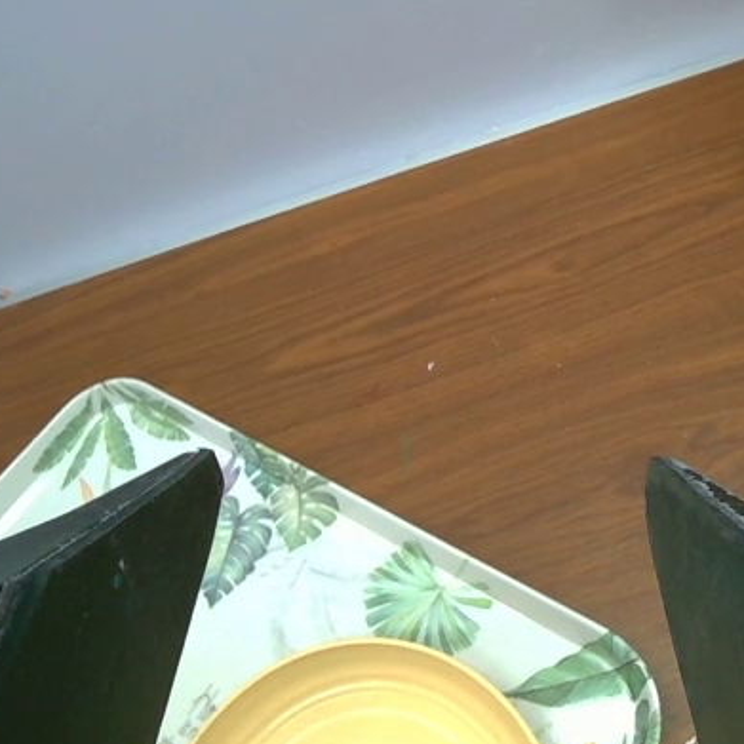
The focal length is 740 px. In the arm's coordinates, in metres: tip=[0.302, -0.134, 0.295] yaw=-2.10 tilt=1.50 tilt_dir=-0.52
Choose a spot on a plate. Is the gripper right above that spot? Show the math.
Plate: at (364, 718)
Where the gripper would land: (558, 738)
Gap right in the image ≈ -0.096 m
Gap up in the image ≈ 0.011 m
Image right, in the arm's axes = (cos(yaw), sin(yaw)) = (cos(-2.10), sin(-2.10)) = (-0.505, -0.863)
Image up, in the arm's axes = (-sin(yaw), cos(yaw)) = (0.863, -0.505)
Move = gap right × image right + gap up × image up = -0.096 × (-0.505, -0.863) + 0.011 × (0.863, -0.505) = (0.058, 0.077) m
Target = tip + move = (0.302, -0.134) + (0.058, 0.077) = (0.360, -0.057) m
Distance to move = √(0.058² + 0.077²) = 0.096 m
Lined up (within 0.02 m)? 0.096 ≥ 0.02, so no
